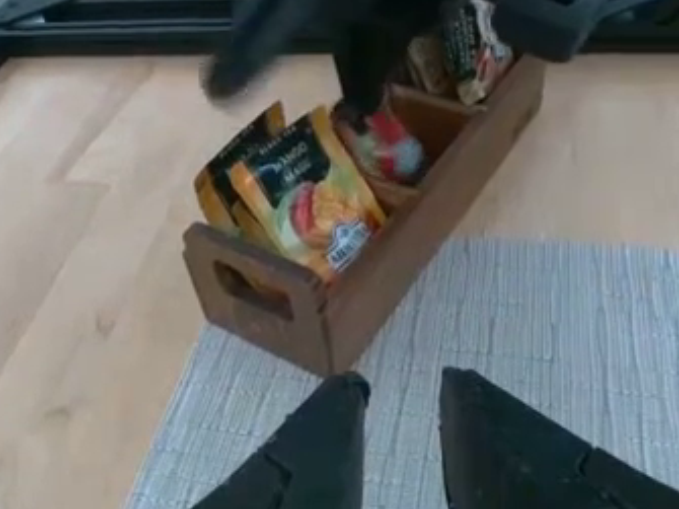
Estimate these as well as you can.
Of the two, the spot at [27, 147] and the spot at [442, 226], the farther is the spot at [27, 147].
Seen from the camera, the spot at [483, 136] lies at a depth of 13 in.
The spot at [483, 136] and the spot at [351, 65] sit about 3 in from each other.
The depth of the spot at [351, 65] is 12 in.
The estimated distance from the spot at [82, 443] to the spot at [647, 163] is 13 in.
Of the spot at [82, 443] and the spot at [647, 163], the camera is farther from the spot at [647, 163].
